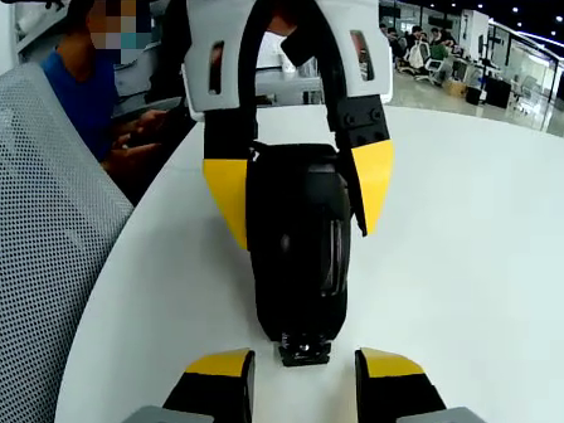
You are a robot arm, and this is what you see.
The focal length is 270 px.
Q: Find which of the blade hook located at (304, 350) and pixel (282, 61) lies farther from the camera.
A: pixel (282, 61)
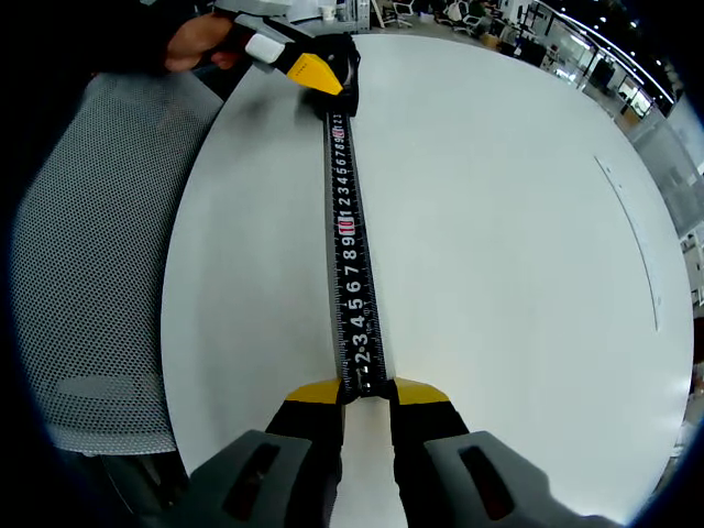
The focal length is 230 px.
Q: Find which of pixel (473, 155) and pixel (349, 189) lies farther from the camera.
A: pixel (473, 155)
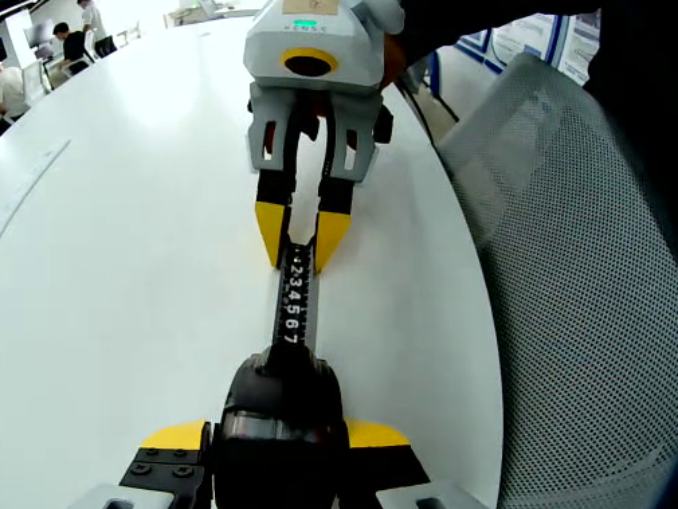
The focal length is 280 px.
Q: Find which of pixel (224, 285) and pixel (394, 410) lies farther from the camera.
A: pixel (224, 285)
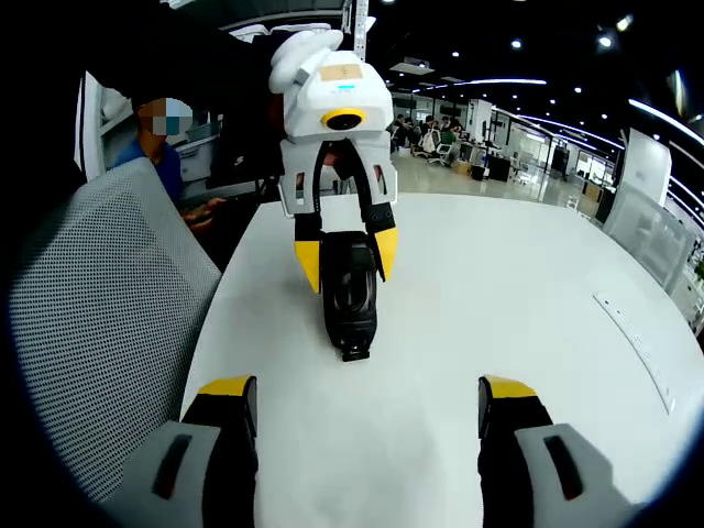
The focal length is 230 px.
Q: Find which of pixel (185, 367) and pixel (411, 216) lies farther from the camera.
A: pixel (411, 216)
